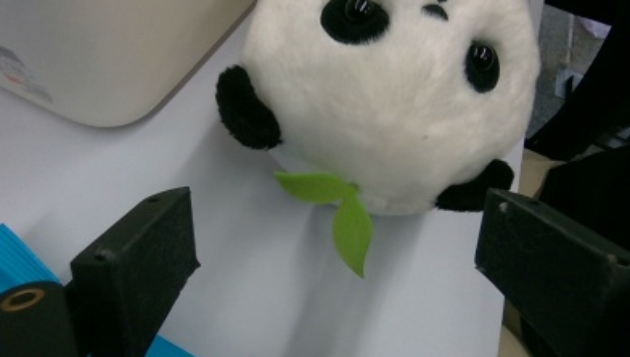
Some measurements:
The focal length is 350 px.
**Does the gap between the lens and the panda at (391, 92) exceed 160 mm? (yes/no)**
no

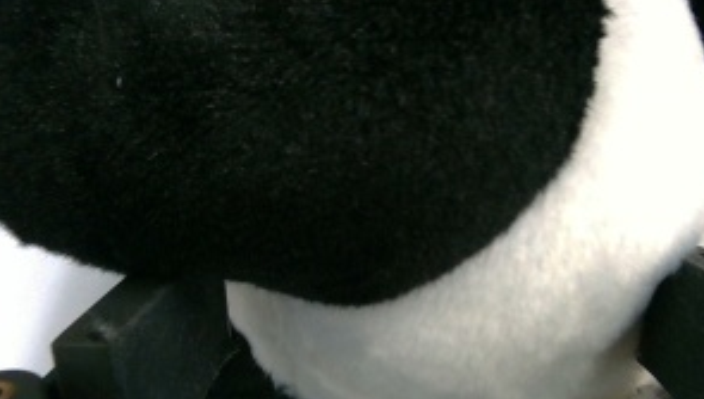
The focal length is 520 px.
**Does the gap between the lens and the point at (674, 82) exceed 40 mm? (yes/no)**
yes

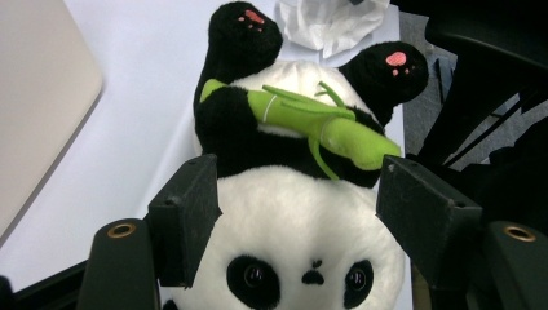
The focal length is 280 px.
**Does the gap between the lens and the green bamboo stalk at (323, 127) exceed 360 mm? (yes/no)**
no

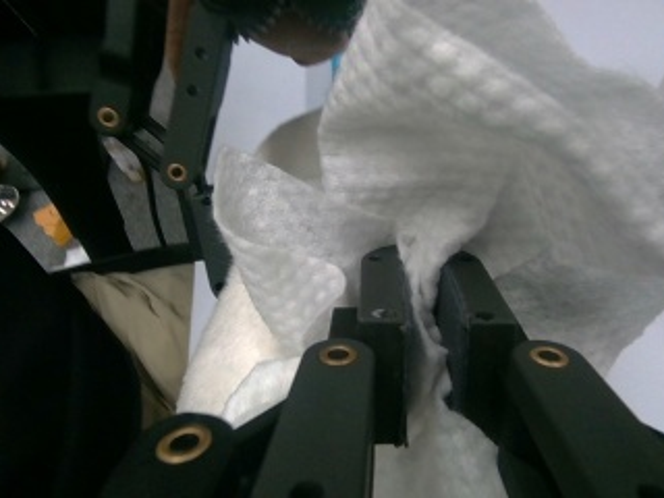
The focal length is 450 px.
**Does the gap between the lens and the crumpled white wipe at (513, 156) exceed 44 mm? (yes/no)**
yes

